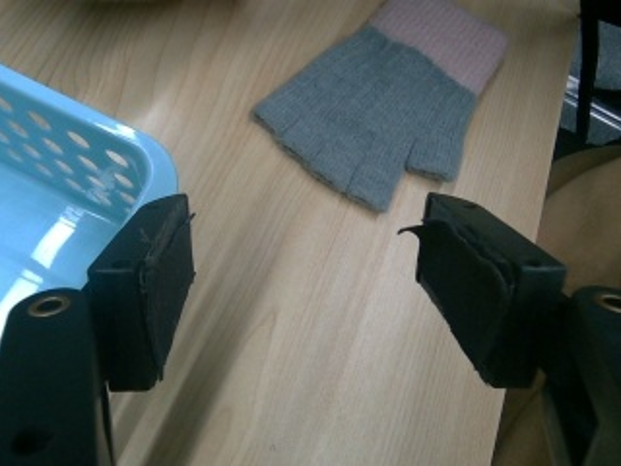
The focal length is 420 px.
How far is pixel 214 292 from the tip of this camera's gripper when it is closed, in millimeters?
108

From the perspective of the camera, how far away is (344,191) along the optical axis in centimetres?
23.2

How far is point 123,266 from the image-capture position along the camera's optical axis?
7.4 centimetres

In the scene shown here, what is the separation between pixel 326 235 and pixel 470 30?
0.629 feet

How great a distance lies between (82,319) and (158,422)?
133 mm

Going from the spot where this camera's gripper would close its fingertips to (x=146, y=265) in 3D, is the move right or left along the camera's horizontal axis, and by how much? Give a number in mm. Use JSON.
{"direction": "left", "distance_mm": 27}

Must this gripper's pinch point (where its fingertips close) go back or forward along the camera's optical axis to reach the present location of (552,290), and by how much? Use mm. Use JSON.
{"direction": "back", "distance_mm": 32}

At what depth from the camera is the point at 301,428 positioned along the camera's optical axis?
0.19 m

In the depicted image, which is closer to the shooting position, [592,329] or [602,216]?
[592,329]

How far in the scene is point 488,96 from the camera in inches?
11.22

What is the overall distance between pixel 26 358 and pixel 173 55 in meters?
0.22

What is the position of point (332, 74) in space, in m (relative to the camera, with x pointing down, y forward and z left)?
(-0.096, 0.257, -0.013)

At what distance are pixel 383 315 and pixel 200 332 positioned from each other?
92 mm

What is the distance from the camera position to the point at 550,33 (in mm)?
320

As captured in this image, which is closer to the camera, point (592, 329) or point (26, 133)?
point (592, 329)

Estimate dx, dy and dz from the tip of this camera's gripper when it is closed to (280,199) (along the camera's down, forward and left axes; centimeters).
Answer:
(-1.4, 11.8, 1.3)

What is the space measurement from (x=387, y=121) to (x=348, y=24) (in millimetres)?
79

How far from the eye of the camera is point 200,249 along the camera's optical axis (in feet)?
0.68

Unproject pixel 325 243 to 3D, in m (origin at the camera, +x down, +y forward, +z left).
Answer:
(0.006, 0.224, -0.007)

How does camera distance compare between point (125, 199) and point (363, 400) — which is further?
point (363, 400)

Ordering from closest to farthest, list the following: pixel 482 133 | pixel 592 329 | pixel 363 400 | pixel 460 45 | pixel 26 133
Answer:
pixel 592 329 < pixel 26 133 < pixel 363 400 < pixel 482 133 < pixel 460 45

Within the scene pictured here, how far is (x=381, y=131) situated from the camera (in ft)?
0.82

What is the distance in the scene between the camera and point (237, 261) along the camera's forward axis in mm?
209

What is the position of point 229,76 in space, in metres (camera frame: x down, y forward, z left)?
(-0.092, 0.244, 0.048)

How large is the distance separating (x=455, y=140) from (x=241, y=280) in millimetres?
154

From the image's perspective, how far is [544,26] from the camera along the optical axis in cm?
32.1

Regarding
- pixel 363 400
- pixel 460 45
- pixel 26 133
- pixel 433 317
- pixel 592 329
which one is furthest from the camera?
pixel 460 45
